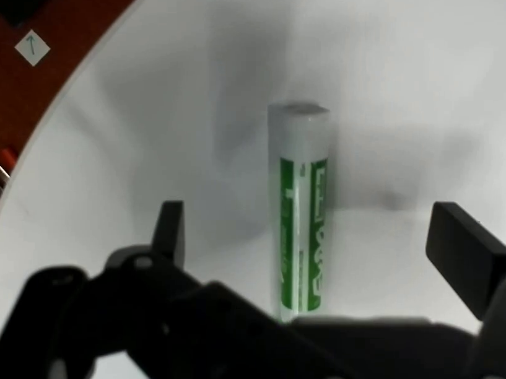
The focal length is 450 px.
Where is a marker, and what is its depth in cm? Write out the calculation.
Pixel: (303, 208)
Opposite edges: (272, 212), (326, 212)
Apparent size = 326 - 272 = 54 px
Physical size ≈ 2.1 cm
Depth = focal length · physical size / apparent size = 450 · 2.1 / 54 = 17.5 cm
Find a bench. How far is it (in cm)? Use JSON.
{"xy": [67, 234], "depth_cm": 19.2}
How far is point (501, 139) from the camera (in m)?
0.178
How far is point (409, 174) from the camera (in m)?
0.184
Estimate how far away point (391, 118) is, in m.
0.177
